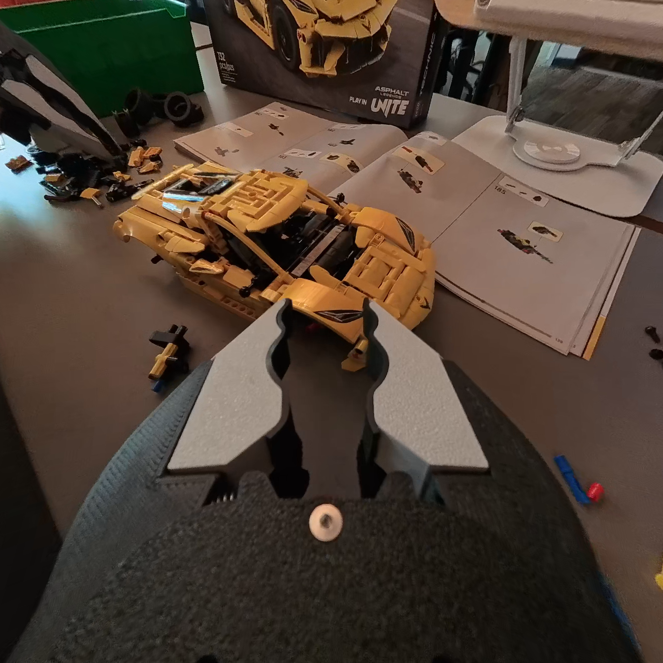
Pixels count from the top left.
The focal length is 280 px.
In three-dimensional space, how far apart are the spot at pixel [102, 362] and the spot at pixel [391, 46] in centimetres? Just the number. 47.4
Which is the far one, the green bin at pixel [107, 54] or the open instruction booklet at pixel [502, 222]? green bin
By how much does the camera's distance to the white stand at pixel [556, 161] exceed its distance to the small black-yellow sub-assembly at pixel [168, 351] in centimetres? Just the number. 13.7
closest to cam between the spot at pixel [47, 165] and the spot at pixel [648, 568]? spot at pixel [648, 568]
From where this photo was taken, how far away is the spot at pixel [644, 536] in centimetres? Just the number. 14.3
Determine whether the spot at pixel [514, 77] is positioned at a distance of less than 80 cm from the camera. Yes.
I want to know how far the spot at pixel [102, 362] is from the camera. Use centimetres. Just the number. 20.5
